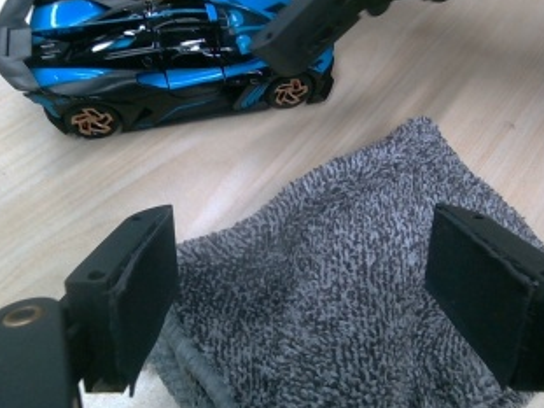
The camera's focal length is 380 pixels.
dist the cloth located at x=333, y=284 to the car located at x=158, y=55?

Going straight from the cloth located at x=333, y=284 to the car located at x=158, y=55 covers 12.3 cm.

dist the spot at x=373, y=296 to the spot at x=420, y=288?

Going straight from the spot at x=373, y=296 to the spot at x=420, y=288 covers 2.0 cm.

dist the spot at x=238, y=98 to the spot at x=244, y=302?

Going straight from the spot at x=238, y=98 to the spot at x=244, y=302 covers 9.8 cm.

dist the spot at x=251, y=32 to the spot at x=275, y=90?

Going straight from the spot at x=251, y=32 to the spot at x=275, y=90 covers 3.1 cm.

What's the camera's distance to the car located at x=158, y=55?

The depth of the car located at x=158, y=55 is 16.5 cm.

